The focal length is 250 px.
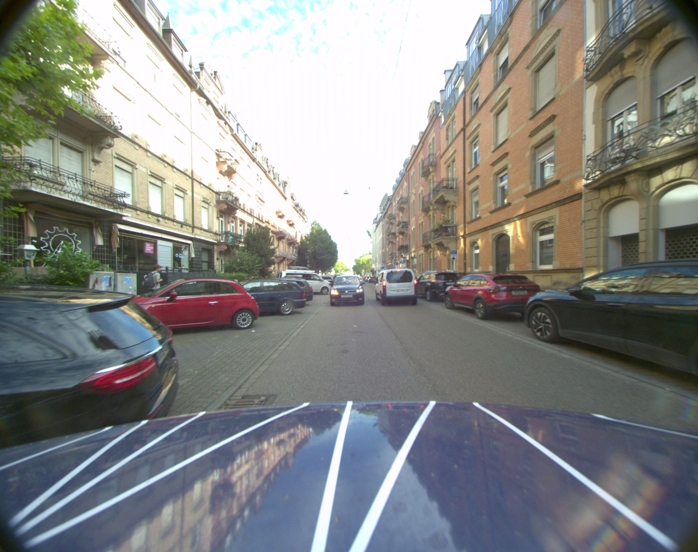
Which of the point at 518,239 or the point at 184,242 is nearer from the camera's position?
the point at 518,239

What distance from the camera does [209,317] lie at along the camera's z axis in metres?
6.48

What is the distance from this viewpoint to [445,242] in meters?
18.2

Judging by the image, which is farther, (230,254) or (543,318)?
(230,254)

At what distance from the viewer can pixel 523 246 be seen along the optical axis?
37.3 ft

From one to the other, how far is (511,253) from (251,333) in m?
12.4

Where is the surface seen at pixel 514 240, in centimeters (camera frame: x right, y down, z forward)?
(806, -190, 1206)

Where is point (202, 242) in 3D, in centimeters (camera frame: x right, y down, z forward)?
(-1179, -289, 1954)

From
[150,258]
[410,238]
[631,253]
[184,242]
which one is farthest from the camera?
[410,238]

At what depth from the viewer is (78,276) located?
22.8 ft

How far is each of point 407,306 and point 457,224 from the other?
9.20 m

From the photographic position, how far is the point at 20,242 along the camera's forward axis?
876 cm

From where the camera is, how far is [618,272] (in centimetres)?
788

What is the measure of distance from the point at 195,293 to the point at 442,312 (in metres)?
8.96

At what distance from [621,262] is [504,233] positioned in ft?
17.4

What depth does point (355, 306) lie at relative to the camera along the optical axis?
13472mm

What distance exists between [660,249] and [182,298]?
15198 millimetres

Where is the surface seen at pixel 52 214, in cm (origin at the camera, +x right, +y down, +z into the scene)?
(-1168, -252, 961)

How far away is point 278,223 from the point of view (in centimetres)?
4138

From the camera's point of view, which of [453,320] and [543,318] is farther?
[453,320]

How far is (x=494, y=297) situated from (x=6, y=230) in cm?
1626

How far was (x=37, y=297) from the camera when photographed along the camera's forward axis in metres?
6.19

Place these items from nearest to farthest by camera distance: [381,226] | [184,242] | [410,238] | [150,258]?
[150,258], [184,242], [410,238], [381,226]
